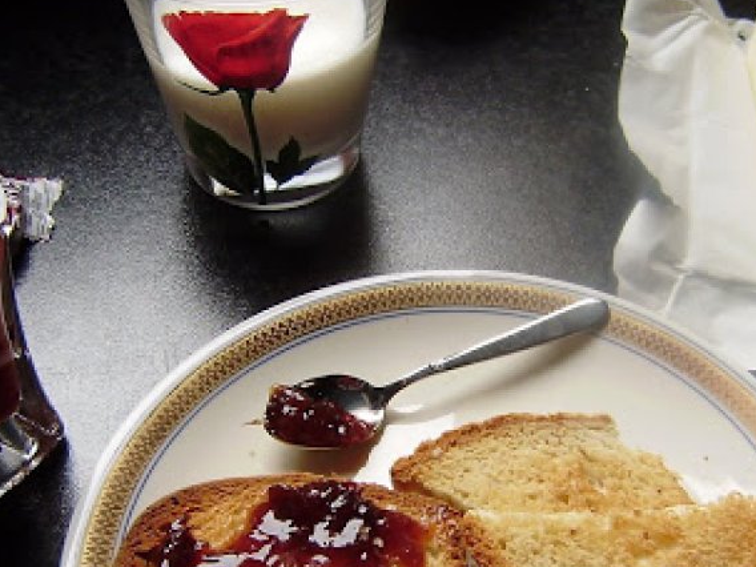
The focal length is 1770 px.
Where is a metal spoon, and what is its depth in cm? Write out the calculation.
Location: (368, 402)
Edges: (269, 431), (607, 306)
Span in pixels = √((607 - 269)² + (431 - 306)²) = 360 px
True span ≈ 9.5 cm
Depth = focal length · true span / span in pixels = 1770 · 9.5 / 360 = 46.7 cm
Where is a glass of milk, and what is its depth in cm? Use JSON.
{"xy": [260, 12], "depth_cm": 47.8}
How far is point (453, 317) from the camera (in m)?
0.490
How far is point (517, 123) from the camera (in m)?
0.568
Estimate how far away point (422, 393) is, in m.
0.483
